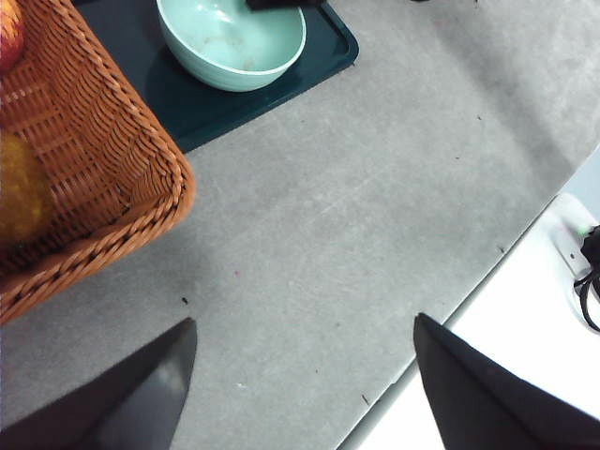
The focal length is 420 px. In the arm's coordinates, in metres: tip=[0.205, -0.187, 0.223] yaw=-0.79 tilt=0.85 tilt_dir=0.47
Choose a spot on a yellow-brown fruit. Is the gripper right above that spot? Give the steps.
Yellow-brown fruit: at (17, 192)
Where the gripper would land: (214, 387)
Gap right in the image ≈ -0.128 m
Gap up in the image ≈ 0.096 m
Image right, in the arm's axes = (cos(yaw), sin(yaw)) = (cos(-0.79), sin(-0.79)) = (0.704, -0.710)
Image up, in the arm's axes = (-sin(yaw), cos(yaw)) = (0.710, 0.704)
Move = gap right × image right + gap up × image up = -0.128 × (0.704, -0.710) + 0.096 × (0.710, 0.704) = (-0.022, 0.158) m
New position = tip + move = (0.205, -0.187) + (-0.022, 0.158) = (0.183, -0.029) m
Distance to move = √((-0.022)² + 0.158²) = 0.160 m
Lined up (within 0.02 m)? 0.160 ≥ 0.02, so no
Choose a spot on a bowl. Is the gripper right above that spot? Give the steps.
Bowl: at (230, 48)
Where the gripper would land: (214, 387)
Gap right in the image ≈ -0.014 m (measured parallel to the ground, though from here the point appears right of the landing spot)
Gap up in the image ≈ 0.291 m
Image right, in the arm's axes = (cos(yaw), sin(yaw)) = (cos(-0.79), sin(-0.79)) = (0.704, -0.710)
Image up, in the arm's axes = (-sin(yaw), cos(yaw)) = (0.710, 0.704)
Move = gap right × image right + gap up × image up = -0.014 × (0.704, -0.710) + 0.291 × (0.710, 0.704) = (0.197, 0.215) m
New position = tip + move = (0.205, -0.187) + (0.197, 0.215) = (0.402, 0.028) m
Distance to move = √(0.197² + 0.215²) = 0.292 m
Lined up (within 0.02 m)? 0.292 ≥ 0.02, so no
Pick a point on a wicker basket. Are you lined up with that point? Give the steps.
Wicker basket: at (103, 158)
Where the gripper would land: (214, 387)
Gap right in the image ≈ -0.095 m
Gap up in the image ≈ 0.149 m
Image right, in the arm's axes = (cos(yaw), sin(yaw)) = (cos(-0.79), sin(-0.79)) = (0.704, -0.710)
Image up, in the arm's axes = (-sin(yaw), cos(yaw)) = (0.710, 0.704)
Move = gap right × image right + gap up × image up = -0.095 × (0.704, -0.710) + 0.149 × (0.710, 0.704) = (0.039, 0.172) m
New position = tip + move = (0.205, -0.187) + (0.039, 0.172) = (0.244, -0.015) m
Distance to move = √(0.039² + 0.172²) = 0.176 m
Lined up (within 0.02 m)? 0.176 ≥ 0.02, so no
